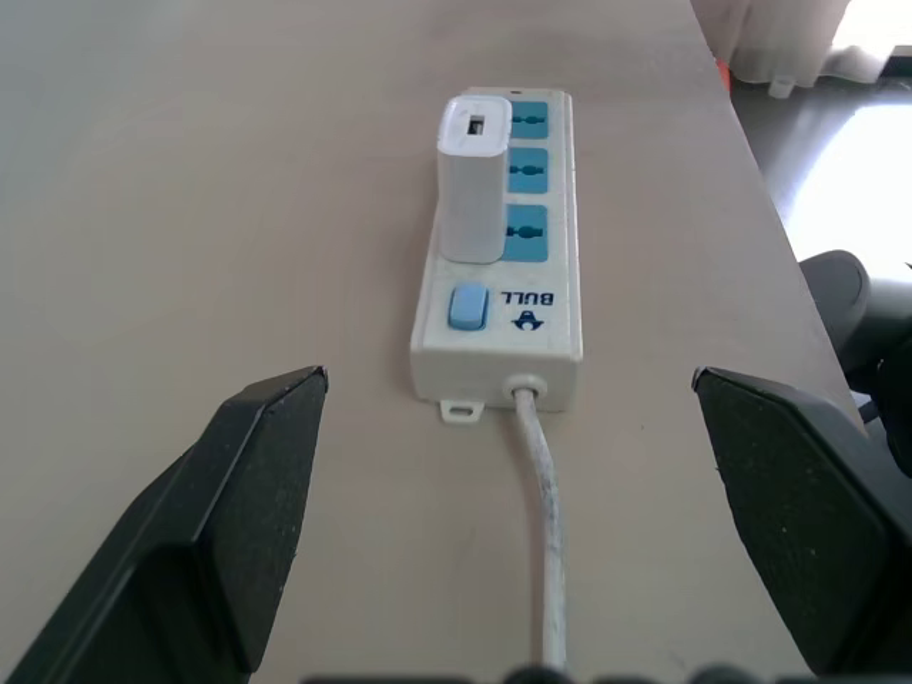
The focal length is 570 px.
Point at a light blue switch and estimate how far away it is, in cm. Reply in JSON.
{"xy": [470, 295], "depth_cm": 18.8}
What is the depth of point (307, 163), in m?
0.298
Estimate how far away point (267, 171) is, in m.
0.295
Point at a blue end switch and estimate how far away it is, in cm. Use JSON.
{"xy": [530, 114], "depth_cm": 25.3}
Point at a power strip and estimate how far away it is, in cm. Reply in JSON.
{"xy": [499, 327], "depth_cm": 18.5}
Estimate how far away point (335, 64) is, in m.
0.363
